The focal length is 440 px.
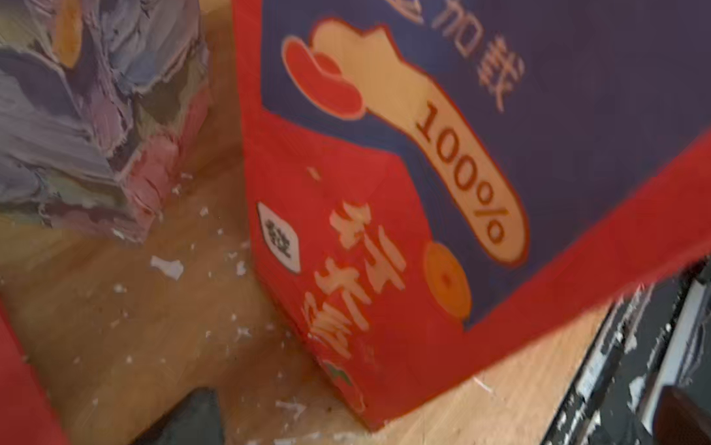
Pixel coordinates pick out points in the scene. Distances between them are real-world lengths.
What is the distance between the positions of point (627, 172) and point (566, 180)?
0.035 feet

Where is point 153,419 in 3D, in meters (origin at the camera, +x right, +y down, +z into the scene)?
(-0.097, 0.089, 0.256)

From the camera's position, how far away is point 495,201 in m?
0.085

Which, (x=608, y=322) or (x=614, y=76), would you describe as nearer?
(x=614, y=76)

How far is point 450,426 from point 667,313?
0.204 m

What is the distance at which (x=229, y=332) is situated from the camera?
0.911ft

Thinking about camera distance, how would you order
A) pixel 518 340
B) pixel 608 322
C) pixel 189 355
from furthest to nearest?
pixel 608 322
pixel 189 355
pixel 518 340

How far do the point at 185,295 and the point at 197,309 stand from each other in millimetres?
11

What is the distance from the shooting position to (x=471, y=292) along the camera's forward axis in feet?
0.357

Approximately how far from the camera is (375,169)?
115 millimetres

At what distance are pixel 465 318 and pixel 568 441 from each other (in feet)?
0.717

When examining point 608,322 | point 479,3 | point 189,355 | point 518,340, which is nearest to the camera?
point 479,3

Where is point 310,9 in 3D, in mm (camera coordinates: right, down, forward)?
(-10, -46, 98)

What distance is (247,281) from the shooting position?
29.0 centimetres

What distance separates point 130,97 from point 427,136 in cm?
18.2

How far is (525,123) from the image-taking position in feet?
0.229

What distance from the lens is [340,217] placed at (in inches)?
5.74

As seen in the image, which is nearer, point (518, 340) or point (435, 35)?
point (435, 35)

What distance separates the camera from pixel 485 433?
0.272 m

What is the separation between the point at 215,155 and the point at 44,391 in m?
0.146

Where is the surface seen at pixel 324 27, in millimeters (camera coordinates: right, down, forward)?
(-7, -42, 98)

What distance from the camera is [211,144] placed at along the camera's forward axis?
32.6 centimetres

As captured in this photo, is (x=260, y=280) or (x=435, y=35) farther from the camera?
(x=260, y=280)
